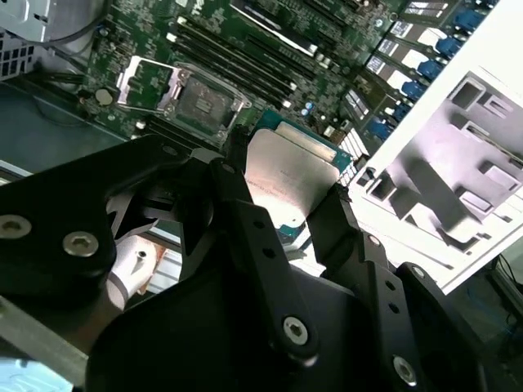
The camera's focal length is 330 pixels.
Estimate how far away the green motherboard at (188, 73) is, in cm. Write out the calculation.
Physical size ≈ 32.2 cm
Opposite edges: (87, 73), (355, 73)
Size in the image = 355 − 87 = 268 px
Depth = focal length × physical size / size in the image = 330 × 32.2 / 268 = 39.6 cm
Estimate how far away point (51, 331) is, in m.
0.055
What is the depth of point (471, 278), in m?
1.674
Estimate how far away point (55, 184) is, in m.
0.073
